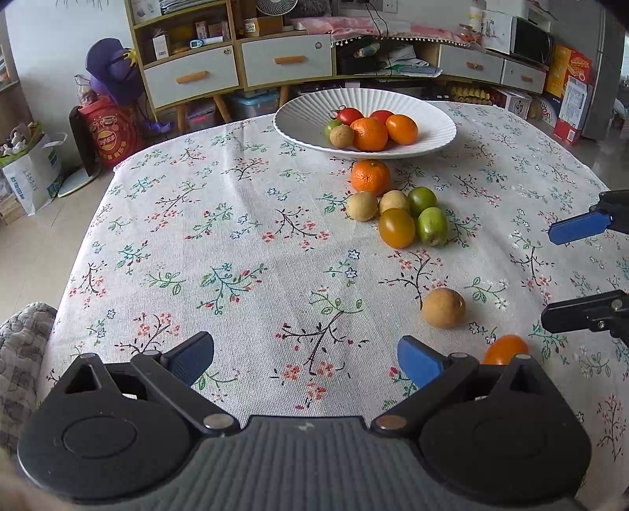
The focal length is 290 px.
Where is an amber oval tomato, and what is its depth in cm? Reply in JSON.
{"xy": [397, 228], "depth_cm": 20.9}
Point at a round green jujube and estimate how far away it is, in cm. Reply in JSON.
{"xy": [421, 200], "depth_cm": 22.9}
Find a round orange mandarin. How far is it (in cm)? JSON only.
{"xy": [368, 133], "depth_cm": 27.6}
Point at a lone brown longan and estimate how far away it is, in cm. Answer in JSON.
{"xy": [443, 307], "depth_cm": 16.2}
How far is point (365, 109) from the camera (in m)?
0.35
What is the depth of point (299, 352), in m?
0.17
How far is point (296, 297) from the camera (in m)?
0.20
